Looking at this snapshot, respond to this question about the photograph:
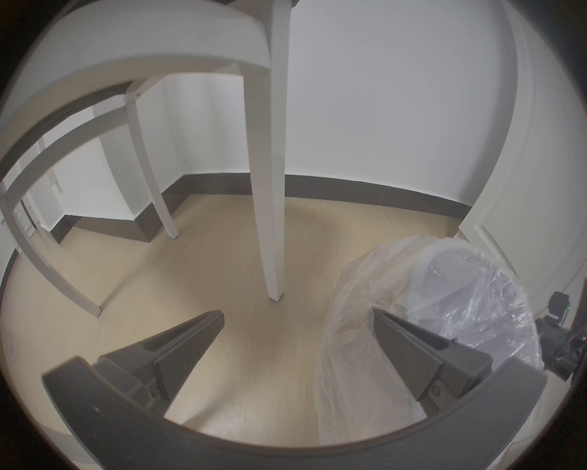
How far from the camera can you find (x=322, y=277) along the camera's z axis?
36.4cm

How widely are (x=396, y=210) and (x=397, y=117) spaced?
368 mm

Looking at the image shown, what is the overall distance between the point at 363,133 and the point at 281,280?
501mm

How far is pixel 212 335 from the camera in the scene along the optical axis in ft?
0.255

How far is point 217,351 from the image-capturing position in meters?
0.232

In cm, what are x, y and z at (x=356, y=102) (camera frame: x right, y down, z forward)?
(18.9, -39.4, 36.2)

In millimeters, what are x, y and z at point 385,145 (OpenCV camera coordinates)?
(314, -304, 445)

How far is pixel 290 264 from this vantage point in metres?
0.387

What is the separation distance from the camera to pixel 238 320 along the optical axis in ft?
0.920

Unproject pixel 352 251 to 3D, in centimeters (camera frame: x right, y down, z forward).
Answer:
(16.6, 4.8, 42.6)

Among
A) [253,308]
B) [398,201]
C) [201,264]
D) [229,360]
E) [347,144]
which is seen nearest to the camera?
[229,360]

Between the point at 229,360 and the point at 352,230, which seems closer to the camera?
the point at 229,360

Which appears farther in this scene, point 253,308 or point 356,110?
point 356,110

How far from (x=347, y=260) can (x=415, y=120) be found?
519 millimetres

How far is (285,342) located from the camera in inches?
10.15

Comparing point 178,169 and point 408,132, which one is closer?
point 408,132

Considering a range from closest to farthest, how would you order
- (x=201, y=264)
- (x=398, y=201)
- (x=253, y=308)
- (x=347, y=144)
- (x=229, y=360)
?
(x=229, y=360) → (x=253, y=308) → (x=201, y=264) → (x=347, y=144) → (x=398, y=201)

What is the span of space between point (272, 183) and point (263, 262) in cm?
13.2

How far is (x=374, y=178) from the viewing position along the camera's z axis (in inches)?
21.04

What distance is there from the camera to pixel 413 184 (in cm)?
53.3

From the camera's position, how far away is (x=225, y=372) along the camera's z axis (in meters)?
0.208

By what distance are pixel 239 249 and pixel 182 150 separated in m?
0.448

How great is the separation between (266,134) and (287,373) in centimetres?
33.8
